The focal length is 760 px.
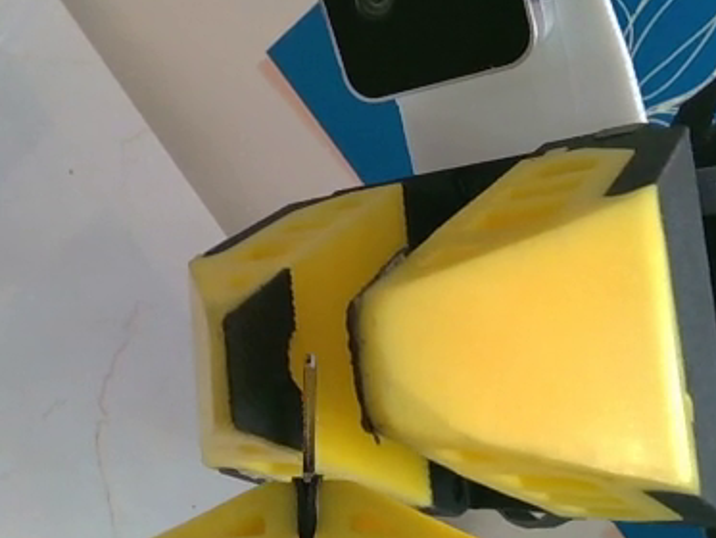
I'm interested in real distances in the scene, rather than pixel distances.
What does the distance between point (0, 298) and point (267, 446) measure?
409 millimetres

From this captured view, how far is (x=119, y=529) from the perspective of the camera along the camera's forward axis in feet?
1.366

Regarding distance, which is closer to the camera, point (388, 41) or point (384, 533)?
point (384, 533)

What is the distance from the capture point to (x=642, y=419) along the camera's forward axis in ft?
0.265

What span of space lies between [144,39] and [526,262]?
76.6 centimetres

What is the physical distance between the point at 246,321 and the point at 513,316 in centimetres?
3.1

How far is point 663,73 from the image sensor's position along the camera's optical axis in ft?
2.074

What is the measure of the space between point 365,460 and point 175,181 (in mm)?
627

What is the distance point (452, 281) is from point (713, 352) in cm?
5.0

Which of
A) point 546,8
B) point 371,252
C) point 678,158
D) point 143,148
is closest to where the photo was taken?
point 678,158

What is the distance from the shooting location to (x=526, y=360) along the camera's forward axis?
0.260 ft

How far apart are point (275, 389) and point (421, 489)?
44mm

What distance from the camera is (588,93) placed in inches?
6.29

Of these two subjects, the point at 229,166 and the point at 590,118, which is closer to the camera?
the point at 590,118

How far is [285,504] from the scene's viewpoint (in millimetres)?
85

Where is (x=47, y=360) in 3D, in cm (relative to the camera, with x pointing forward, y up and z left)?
(44.6, -5.5, 18.9)

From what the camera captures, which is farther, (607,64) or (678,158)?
(607,64)

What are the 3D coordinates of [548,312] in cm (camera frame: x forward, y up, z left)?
(8.0, -0.4, -2.0)

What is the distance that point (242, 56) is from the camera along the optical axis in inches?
29.09

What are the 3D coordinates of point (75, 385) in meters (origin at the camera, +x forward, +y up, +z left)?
(0.453, -0.071, 0.173)

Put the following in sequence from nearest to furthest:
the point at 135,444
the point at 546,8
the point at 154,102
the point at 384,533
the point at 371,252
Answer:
the point at 384,533
the point at 371,252
the point at 546,8
the point at 135,444
the point at 154,102

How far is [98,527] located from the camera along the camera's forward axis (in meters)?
0.406

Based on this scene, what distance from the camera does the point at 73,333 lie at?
47.8cm
